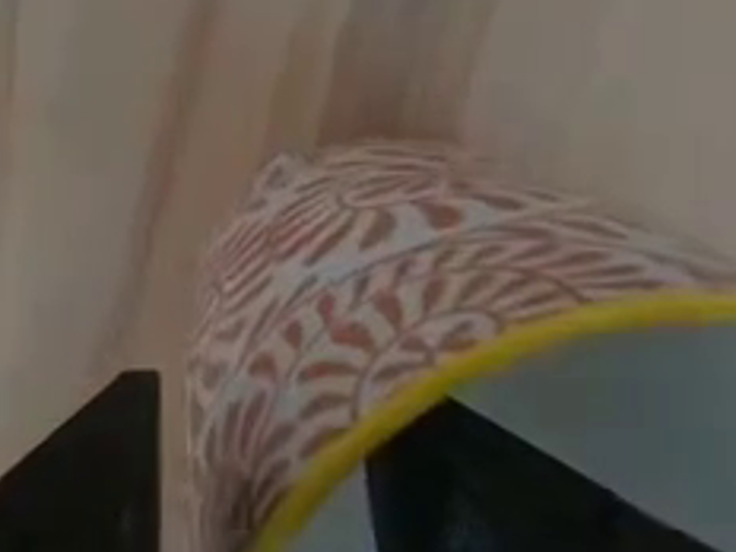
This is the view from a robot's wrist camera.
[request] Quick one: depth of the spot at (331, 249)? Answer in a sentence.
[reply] From where the picture was taken, the spot at (331, 249) is about 135 millimetres away.
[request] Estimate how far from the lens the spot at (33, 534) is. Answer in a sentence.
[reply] The camera is separated from the spot at (33, 534) by 66 millimetres.
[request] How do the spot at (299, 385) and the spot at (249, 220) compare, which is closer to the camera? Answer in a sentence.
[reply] From the camera's viewpoint, the closer of the spot at (299, 385) and the spot at (249, 220) is the spot at (299, 385).
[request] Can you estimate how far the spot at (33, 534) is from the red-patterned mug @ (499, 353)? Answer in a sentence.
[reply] The real-world distance between the red-patterned mug @ (499, 353) and the spot at (33, 534) is approximately 46 millimetres.
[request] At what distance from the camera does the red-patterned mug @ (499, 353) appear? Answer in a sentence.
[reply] The camera is separated from the red-patterned mug @ (499, 353) by 96 millimetres.
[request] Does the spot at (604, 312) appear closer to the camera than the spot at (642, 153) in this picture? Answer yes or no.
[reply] Yes.
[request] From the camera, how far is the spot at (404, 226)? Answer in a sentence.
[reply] The distance between the camera and the spot at (404, 226) comes out to 132 millimetres.
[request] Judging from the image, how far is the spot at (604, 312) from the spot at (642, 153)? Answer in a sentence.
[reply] Measured in 3D, the distance from the spot at (604, 312) to the spot at (642, 153) is 117 millimetres.
